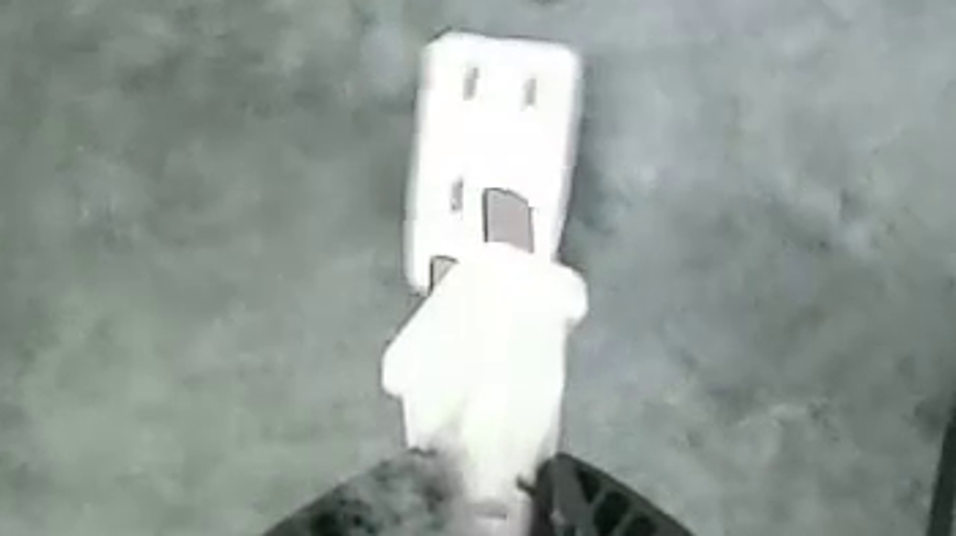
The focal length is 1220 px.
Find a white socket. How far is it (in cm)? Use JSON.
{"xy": [497, 148], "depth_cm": 24.0}
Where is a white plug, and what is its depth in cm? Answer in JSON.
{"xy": [491, 352], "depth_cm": 13.7}
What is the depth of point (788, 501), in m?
0.264
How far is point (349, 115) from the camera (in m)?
0.255
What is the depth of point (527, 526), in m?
0.128
